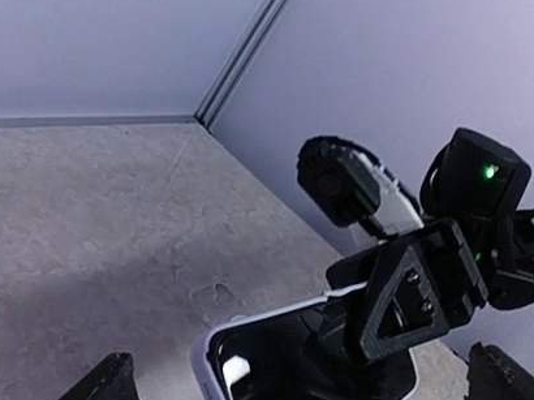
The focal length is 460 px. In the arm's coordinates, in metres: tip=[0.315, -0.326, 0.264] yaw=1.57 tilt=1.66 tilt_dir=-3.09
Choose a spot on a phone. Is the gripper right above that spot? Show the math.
Phone: pixel (288, 396)
Going straight down, the gripper lands: below the image
Offset right in the image ~ 0.036 m
Offset up in the image ~ 0.056 m
Image right, in the arm's axes = (cos(yaw), sin(yaw)) = (cos(1.57), sin(1.57)) = (0.001, 1.000)
Image up, in the arm's axes = (-sin(yaw), cos(yaw)) = (-1.000, 0.001)
Move = offset right * image right + offset up * image up = 0.036 * (0.001, 1.000) + 0.056 * (-1.000, 0.001) = (-0.056, 0.036) m
Goal = tip + move = (0.315, -0.326) + (-0.056, 0.036) = (0.259, -0.290) m
Length of the move = sqrt((-0.056)**2 + 0.036**2) = 0.067 m
Lined up (within 0.02 m)? 0.067 >= 0.02, so no
